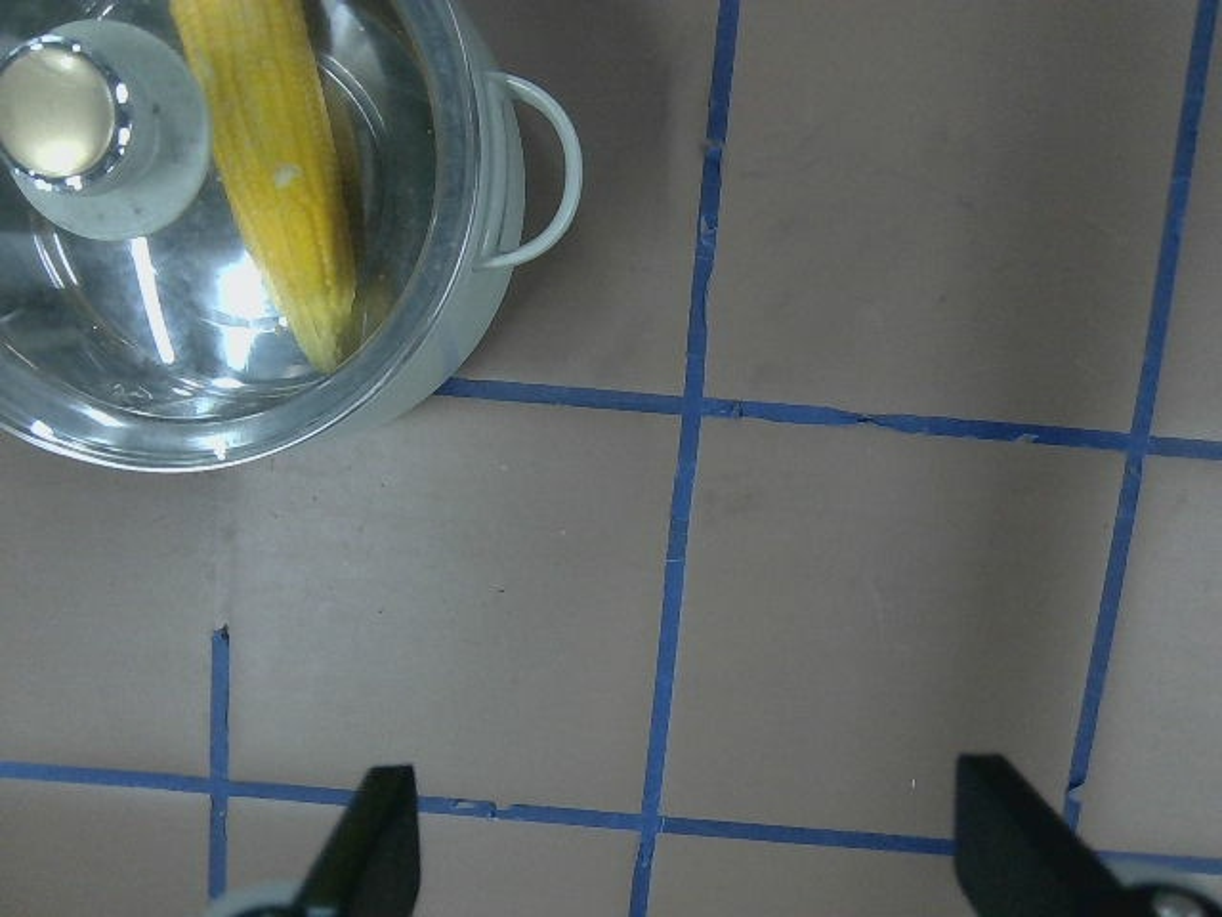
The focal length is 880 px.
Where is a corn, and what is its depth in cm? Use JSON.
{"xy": [249, 46], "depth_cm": 35.3}
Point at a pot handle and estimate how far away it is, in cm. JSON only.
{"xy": [524, 90], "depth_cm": 32.6}
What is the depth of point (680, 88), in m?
0.44
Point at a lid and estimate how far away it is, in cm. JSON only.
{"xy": [155, 344], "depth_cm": 38.3}
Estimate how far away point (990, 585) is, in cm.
47.7
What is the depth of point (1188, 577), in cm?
47.6
